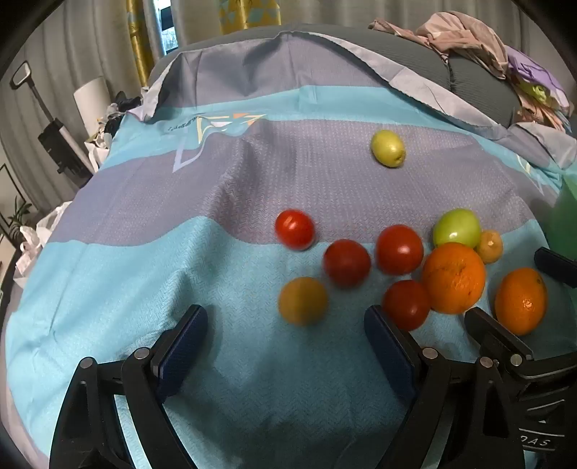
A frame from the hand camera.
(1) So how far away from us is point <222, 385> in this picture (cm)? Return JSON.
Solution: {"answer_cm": 8.7}
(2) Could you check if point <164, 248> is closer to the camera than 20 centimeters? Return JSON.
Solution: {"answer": true}
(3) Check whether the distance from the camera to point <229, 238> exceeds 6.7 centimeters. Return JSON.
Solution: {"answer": true}
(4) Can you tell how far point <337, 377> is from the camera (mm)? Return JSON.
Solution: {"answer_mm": 94}
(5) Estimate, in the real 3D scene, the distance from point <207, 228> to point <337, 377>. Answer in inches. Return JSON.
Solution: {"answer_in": 4.4}
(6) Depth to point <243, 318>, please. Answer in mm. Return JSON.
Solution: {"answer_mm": 116}
